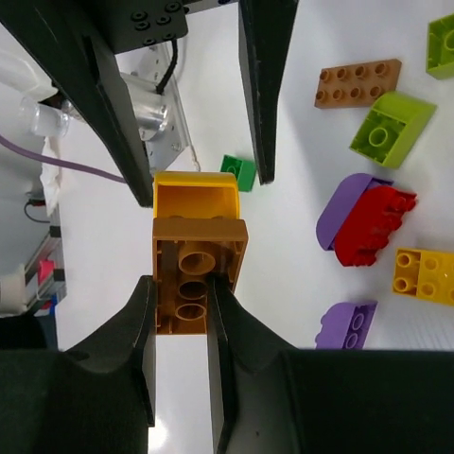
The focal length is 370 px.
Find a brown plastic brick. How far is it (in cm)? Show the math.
Pixel: (352, 85)
Opposite edges: (317, 90), (397, 80)
Size in pixels = √((397 − 317)² + (90 − 80)²) = 81 px
True size ≈ 6.1 cm
Distance = focal length × true size / size in pixels = 370 × 6.1 / 81 = 27.9 cm
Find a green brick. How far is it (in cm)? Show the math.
Pixel: (394, 123)
Opposite edges: (369, 113), (415, 139)
Size in pixels = √((415 − 369)² + (139 − 113)²) = 53 px
True size ≈ 3.6 cm
Distance = focal length × true size / size in pixels = 370 × 3.6 / 53 = 25.1 cm
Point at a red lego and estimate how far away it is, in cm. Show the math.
Pixel: (379, 208)
Opposite edges: (343, 264), (396, 189)
Size in pixels = √((396 − 343)² + (264 − 189)²) = 92 px
True size ≈ 6.1 cm
Distance = focal length × true size / size in pixels = 370 × 6.1 / 92 = 24.5 cm
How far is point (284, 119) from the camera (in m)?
0.35
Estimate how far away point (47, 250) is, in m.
0.93
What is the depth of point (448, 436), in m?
0.03
